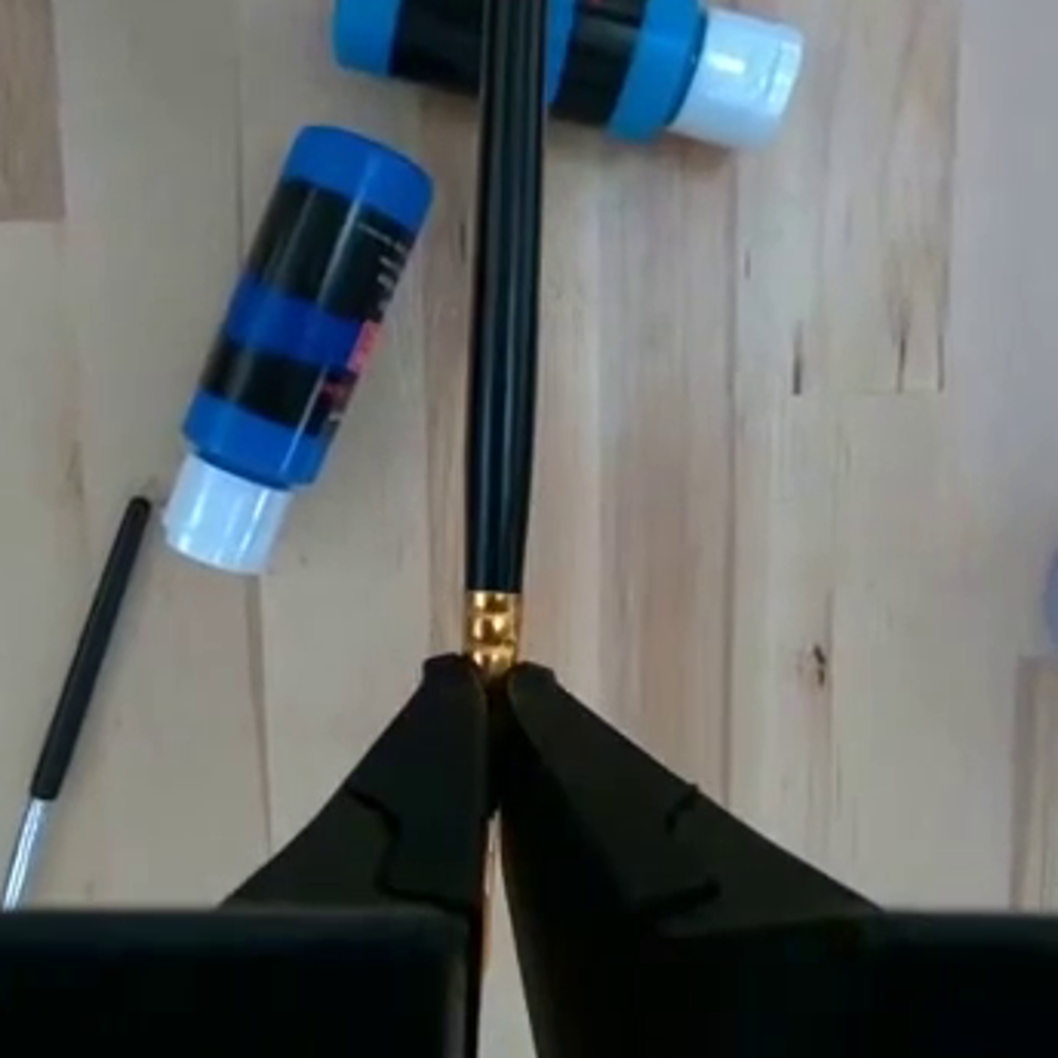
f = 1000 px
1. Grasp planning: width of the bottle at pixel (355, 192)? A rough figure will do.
About 3 centimeters, judging by the image.
